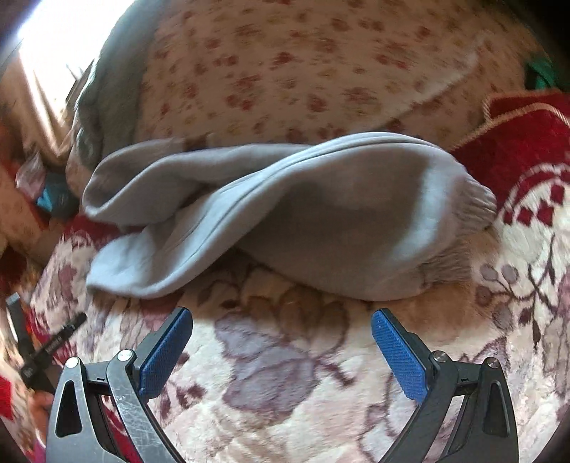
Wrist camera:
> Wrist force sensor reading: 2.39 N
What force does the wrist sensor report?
The wrist sensor reports a force of 2.39 N.
> Distance of the point at (184,200) from the lens in m?
Around 0.287m.
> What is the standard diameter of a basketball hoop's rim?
The standard inner diameter of a basketball rim is 18 inches, or about 46 centimetres.
> Estimate the distance that separates the point seen at (285,221) and the point at (192,284). Give it in m.
Just about 0.160m.
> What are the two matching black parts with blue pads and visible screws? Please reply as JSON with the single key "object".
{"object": "gripper fingers"}
> camera to the point at (360,150) distance pls
Give it in m.
The depth is 0.120m.
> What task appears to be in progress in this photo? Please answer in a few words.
Handling or folding fabric
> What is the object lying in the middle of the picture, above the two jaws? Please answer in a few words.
A crumpled grey cloth
> What is the depth value of the point seen at (285,221) in m?
I'd estimate 0.189m.
